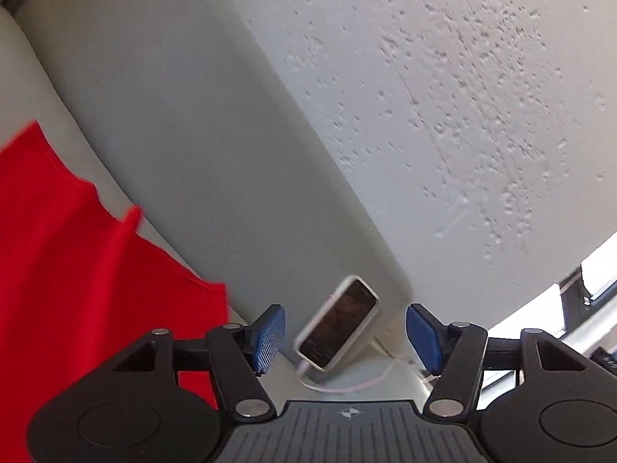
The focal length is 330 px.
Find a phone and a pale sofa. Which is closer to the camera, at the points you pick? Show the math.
Phone: pixel (341, 331), depth ≈ 53.0 cm
Pale sofa: pixel (139, 88), depth ≈ 34.6 cm
Comparison: 34.6 < 53.0
Closer to the camera: pale sofa
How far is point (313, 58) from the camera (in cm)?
52.2
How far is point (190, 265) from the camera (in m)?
0.41
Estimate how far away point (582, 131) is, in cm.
65.5
